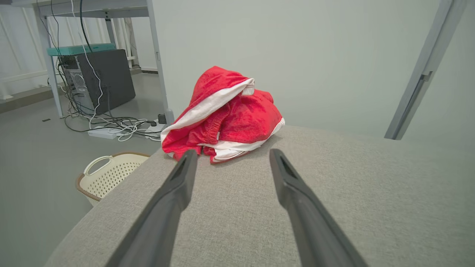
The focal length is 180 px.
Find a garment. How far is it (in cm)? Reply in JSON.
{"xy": [230, 119], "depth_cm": 32.5}
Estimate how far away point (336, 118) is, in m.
0.719
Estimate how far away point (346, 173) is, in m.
0.298
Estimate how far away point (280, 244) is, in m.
0.201
